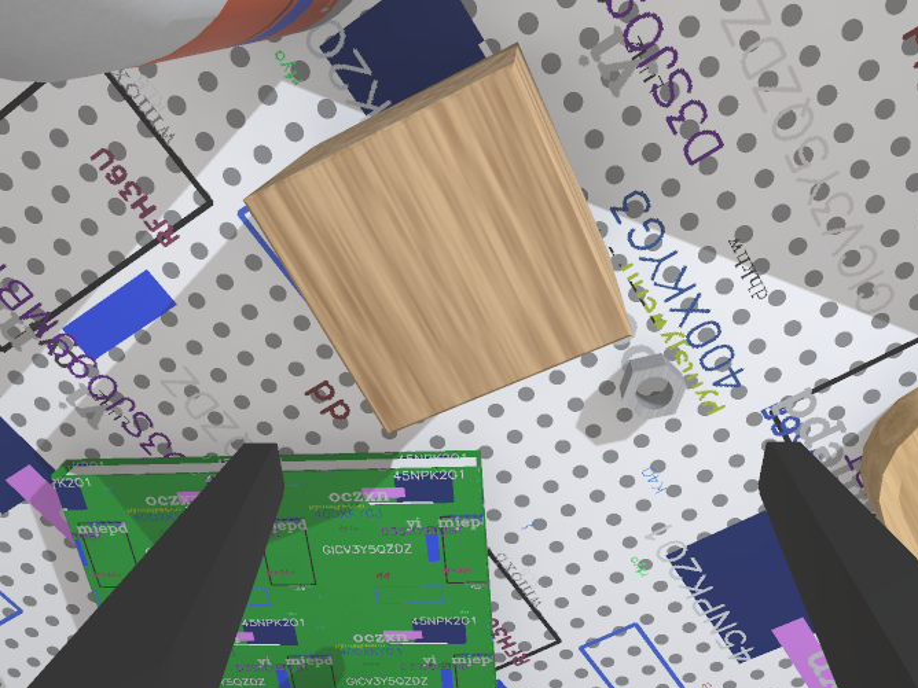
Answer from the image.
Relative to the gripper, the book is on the left.
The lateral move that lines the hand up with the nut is 42 millimetres right.
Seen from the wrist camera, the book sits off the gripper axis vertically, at 99 millimetres down.
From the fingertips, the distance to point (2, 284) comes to 170 millimetres.
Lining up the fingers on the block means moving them 15 millimetres left and 35 millimetres up.
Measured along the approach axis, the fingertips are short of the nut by 73 millimetres.
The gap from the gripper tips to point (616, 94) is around 102 millimetres.
